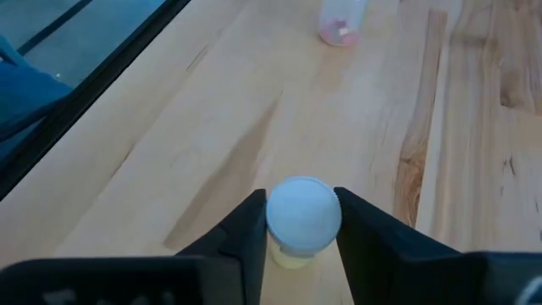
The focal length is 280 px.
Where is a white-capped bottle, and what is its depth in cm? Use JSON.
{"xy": [341, 13], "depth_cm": 20.5}
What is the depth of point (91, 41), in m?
1.452
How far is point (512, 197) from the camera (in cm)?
15.9
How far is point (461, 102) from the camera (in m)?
0.195
